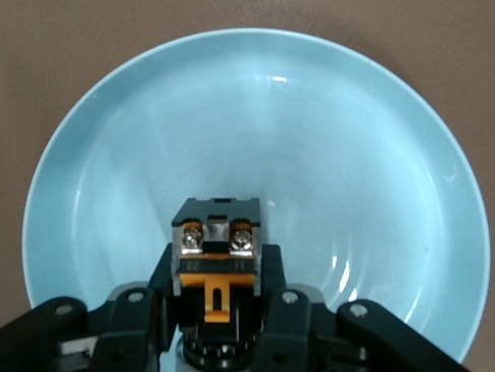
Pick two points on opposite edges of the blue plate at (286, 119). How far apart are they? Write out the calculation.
Physical span ≈ 17.2 cm
Edge pixels: (44, 153), (484, 210)
Span in pixels = sqrt((484 - 44)^2 + (210 - 153)^2) = 444 px
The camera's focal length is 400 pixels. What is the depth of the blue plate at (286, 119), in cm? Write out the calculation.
Distance = focal length * physical span / span in pixels = 400 * 17.2 / 444 = 15.5 cm
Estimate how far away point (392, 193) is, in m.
0.165
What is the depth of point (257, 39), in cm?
15.1
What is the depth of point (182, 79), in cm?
16.3
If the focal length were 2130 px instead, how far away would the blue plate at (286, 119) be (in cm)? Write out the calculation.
Distance = focal length * physical span / span in pixels = 2130 * 17.2 / 444 = 82.5 cm
